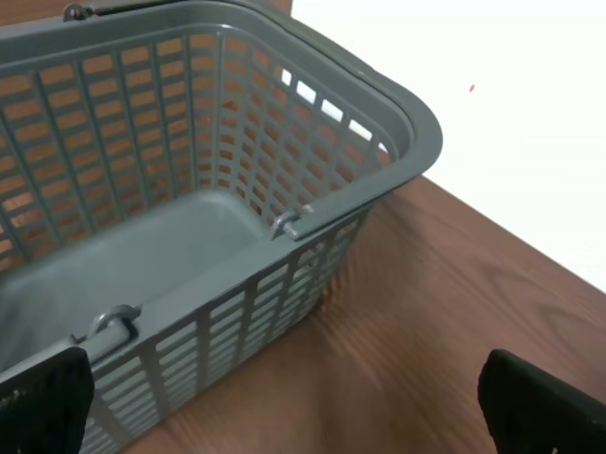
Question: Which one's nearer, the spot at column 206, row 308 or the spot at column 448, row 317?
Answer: the spot at column 206, row 308

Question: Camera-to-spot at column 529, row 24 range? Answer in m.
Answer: 0.500 m

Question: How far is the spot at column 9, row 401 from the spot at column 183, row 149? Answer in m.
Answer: 0.458 m

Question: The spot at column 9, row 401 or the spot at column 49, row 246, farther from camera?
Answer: the spot at column 49, row 246

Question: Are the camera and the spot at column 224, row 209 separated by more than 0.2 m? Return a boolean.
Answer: true

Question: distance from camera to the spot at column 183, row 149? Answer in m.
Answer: 0.498 m

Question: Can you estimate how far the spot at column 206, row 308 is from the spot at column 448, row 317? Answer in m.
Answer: 0.399 m

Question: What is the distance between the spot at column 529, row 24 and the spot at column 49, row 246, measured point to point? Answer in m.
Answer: 0.618 m

